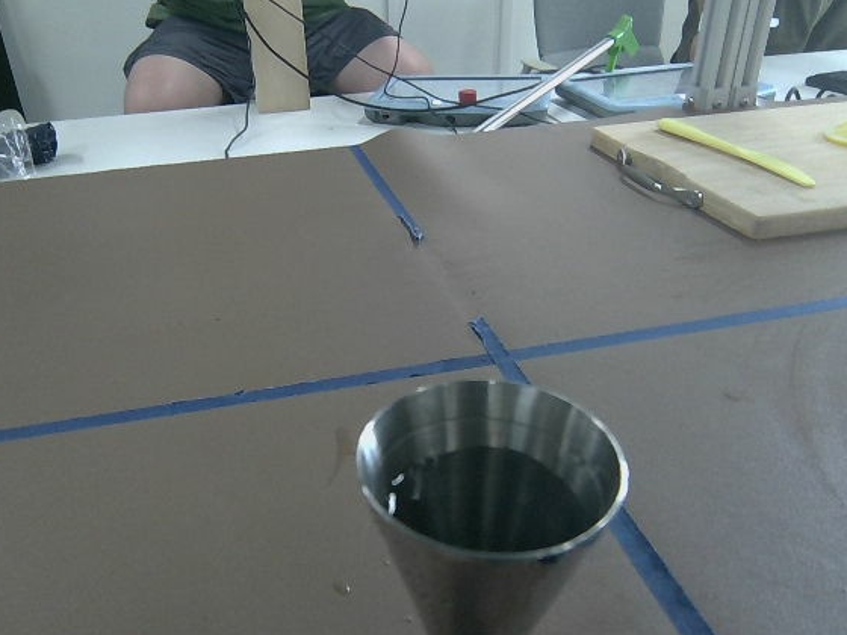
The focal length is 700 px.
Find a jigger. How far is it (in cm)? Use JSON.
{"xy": [490, 478], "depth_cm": 14.5}
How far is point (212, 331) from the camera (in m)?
0.400
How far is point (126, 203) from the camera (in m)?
0.586
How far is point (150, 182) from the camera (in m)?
0.629
